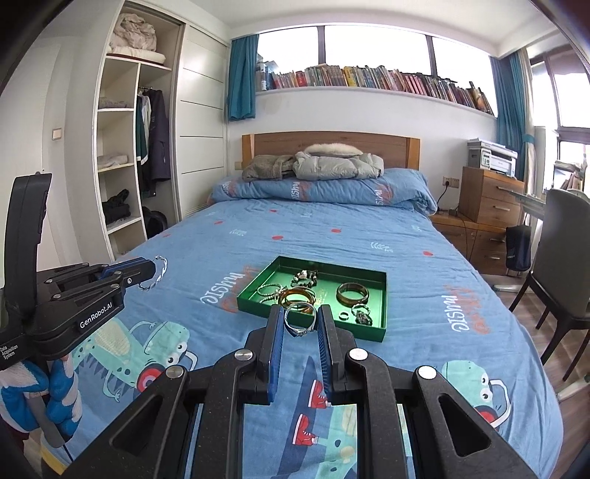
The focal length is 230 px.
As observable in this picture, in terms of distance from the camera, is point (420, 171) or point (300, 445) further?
point (420, 171)

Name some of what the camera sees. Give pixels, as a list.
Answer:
- silver ring (301,324)

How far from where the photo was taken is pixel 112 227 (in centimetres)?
104.3

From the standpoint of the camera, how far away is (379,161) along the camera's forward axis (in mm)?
1455

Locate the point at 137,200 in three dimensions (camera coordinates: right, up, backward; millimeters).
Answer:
(-1094, 341, -1211)

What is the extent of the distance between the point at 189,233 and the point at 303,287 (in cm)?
67.5

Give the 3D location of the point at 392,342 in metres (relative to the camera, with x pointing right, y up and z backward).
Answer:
(0.170, -0.168, -0.373)

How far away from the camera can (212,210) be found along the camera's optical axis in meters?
1.33

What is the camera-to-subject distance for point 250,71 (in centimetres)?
160.4

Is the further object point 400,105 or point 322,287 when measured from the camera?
point 400,105

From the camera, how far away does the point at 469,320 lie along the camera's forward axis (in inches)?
15.54

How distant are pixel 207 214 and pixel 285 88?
1402mm

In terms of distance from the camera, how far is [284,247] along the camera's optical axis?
0.78 metres

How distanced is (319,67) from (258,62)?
23.86 inches

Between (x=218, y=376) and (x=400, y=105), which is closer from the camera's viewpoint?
(x=218, y=376)

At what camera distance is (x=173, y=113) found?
1257 millimetres

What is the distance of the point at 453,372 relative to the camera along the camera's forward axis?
28.2 cm

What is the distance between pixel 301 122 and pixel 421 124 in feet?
3.48
